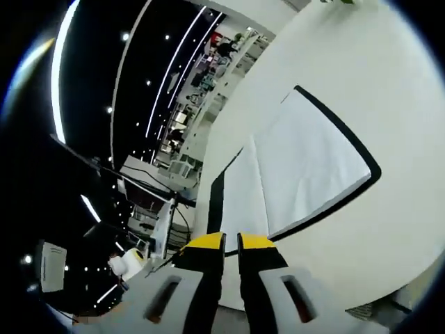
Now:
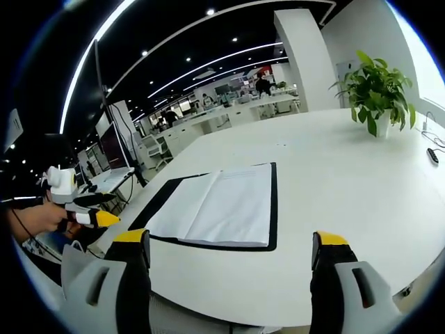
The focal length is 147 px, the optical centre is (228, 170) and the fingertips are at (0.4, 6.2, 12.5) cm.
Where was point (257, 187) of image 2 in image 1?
[305, 118]
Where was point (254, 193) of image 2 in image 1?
[308, 127]
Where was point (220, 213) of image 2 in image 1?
[290, 177]
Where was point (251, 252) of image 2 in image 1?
[359, 196]
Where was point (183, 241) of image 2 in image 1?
[270, 237]
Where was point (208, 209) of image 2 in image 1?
[272, 181]
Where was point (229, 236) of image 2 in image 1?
[322, 197]
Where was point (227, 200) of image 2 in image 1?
[285, 155]
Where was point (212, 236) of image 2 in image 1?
[301, 211]
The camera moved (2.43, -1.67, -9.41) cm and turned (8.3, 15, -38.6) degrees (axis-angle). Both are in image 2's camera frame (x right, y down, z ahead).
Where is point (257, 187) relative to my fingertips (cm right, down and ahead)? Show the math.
Same point in image 1: (305, 118)
Lens distortion: too large to triangulate
Depth by eye ≈ 38.1 cm
Right of the camera ≈ 7.7 cm
Down from the camera ≈ 4.6 cm
From the fingertips = (right, down, depth) − fingertips = (7.7, 4.6, 38.1) − (0.4, 6.2, 12.5) = (7.3, -1.6, 25.6) cm
Between the fingers? no
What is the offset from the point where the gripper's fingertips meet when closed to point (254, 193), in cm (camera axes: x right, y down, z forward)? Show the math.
Same point in image 1: (308, 127)
Lens distortion: too large to triangulate
Depth by eye ≈ 36.6 cm
Right of the camera = (x − centre x) × depth ÷ focal length = (254 − 228) × 36.6 ÷ 147 = 6.5 cm
Down from the camera = (y − centre y) × depth ÷ focal length = (193 − 170) × 36.6 ÷ 147 = 5.7 cm
From the fingertips = (right, down, depth) − fingertips = (6.5, 5.7, 36.6) − (0.4, 6.2, 12.5) = (6.1, -0.5, 24.1) cm
Between the fingers? no
